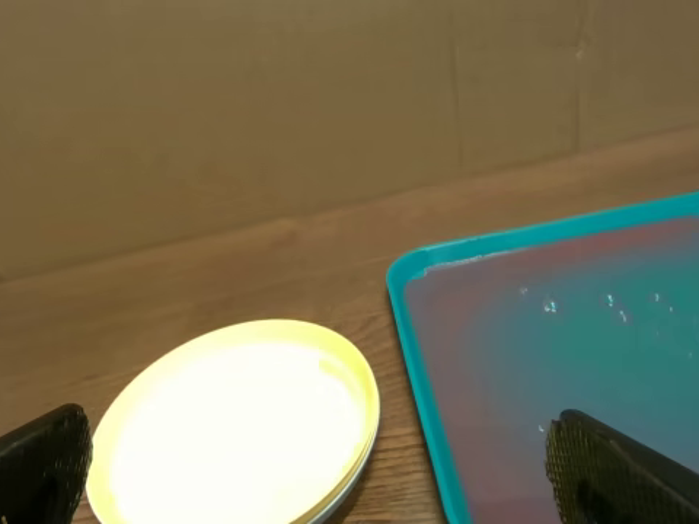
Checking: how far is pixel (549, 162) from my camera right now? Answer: 23.6 inches.
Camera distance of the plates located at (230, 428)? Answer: 12.4 inches.
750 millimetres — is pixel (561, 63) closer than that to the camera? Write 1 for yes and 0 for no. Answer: 1
